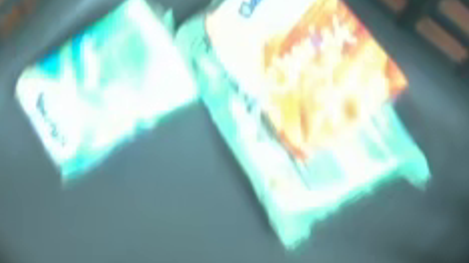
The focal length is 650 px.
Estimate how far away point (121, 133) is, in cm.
28.7
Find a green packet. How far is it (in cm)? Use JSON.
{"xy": [111, 81], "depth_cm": 28.5}
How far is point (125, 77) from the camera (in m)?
0.283
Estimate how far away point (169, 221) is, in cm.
31.0
